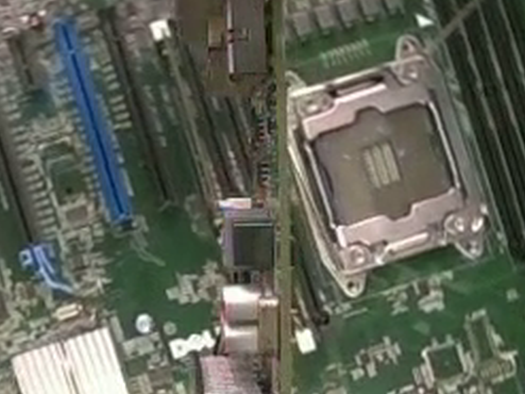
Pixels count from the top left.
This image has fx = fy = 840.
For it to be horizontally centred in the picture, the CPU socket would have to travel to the left.
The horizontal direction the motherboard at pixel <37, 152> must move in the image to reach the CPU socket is right.
